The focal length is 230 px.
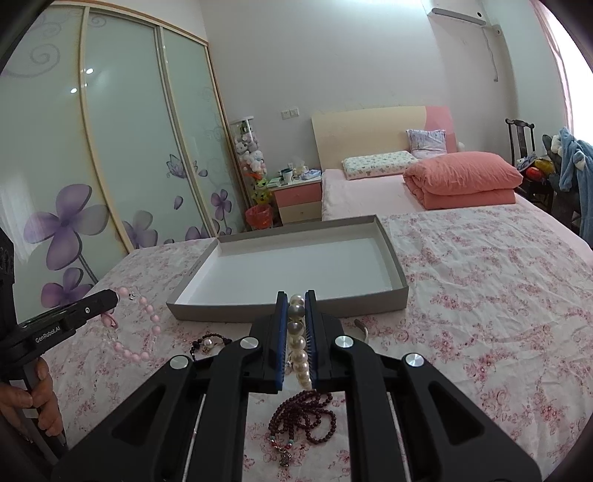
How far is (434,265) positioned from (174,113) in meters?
1.79

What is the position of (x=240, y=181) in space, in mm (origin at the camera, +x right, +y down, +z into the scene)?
(-608, -649, 2387)

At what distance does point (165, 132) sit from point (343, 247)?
5.070 feet

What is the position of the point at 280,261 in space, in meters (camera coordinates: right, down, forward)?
(-0.027, 0.035, 0.393)

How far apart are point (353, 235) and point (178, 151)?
61.27 inches

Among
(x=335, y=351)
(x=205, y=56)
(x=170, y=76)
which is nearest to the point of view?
(x=335, y=351)

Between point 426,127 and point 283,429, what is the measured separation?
2476 millimetres

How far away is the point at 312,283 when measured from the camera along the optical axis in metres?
0.32

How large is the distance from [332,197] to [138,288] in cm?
131.0

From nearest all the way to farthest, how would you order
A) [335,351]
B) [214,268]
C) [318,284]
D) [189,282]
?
[335,351]
[318,284]
[189,282]
[214,268]

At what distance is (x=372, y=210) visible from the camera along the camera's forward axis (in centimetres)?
122.0

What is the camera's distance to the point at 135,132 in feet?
3.32

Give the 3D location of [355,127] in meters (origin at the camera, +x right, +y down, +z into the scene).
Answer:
(0.572, -1.091, 1.961)

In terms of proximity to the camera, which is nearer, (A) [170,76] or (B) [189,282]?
(B) [189,282]

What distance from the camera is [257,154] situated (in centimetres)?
209.8

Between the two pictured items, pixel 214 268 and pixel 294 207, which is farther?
pixel 294 207

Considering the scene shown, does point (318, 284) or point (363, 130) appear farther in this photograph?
point (363, 130)

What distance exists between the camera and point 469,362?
14.9cm

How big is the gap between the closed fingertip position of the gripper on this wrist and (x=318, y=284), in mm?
192

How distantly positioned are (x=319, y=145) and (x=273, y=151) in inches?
19.11

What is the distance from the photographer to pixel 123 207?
3.119ft

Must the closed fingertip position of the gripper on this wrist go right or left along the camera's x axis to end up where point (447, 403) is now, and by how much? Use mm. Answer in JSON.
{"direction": "right", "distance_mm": 44}

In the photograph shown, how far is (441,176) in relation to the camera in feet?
3.21

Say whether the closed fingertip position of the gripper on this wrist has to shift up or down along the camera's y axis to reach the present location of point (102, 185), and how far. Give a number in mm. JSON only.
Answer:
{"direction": "up", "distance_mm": 295}

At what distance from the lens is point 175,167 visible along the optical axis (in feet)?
4.62

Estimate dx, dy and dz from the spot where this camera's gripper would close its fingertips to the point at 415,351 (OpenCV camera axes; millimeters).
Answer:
(117, 73, 57)

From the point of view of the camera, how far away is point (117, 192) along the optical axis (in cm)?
90.6
